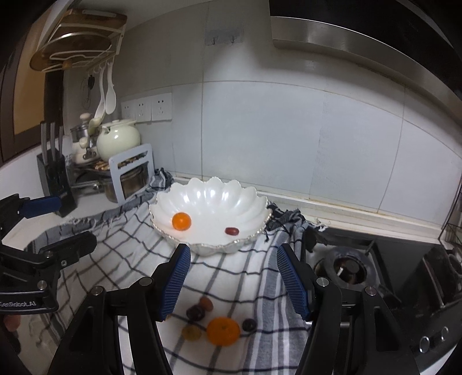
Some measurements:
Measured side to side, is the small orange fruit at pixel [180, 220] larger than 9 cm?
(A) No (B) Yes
(A) No
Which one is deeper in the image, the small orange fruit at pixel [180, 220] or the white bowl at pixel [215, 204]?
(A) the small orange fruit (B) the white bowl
(B) the white bowl
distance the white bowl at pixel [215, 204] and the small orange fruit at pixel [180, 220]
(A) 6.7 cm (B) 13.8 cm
(B) 13.8 cm
